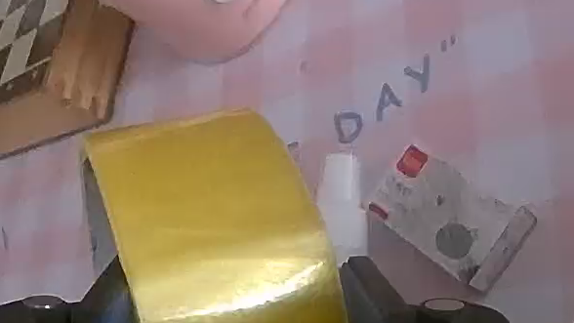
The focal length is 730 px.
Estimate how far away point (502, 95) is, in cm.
25.3
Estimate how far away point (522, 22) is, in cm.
26.0
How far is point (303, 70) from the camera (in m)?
0.334
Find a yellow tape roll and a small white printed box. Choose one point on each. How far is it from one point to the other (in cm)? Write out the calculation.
Yellow tape roll: at (225, 280), depth ≈ 12.5 cm
Small white printed box: at (450, 222), depth ≈ 22.8 cm
Difference in the image plane ≈ 7.2 cm
Depth difference = 22.8 − 12.5 = 10.3 cm
Distance = √(difference in the image plane² + depth difference²) = √(7.2² + 10.3²) = 12.6 cm
